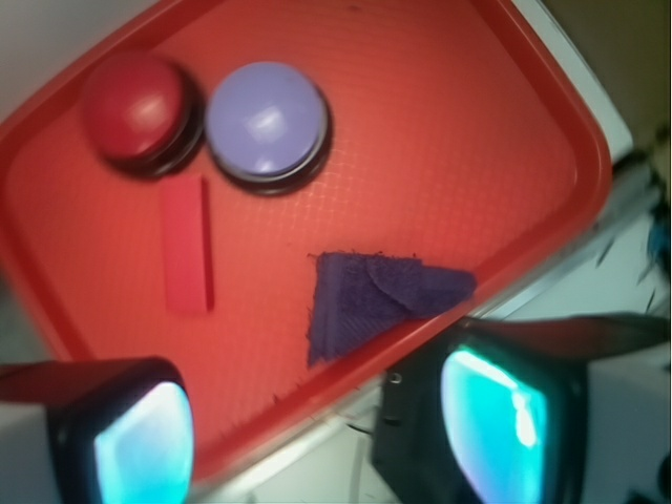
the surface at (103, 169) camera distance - 26.1 cm
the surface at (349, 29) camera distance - 25.6 cm
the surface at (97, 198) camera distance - 26.1 cm
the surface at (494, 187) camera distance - 25.2 cm
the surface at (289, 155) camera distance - 21.9 cm
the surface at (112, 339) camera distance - 25.9 cm
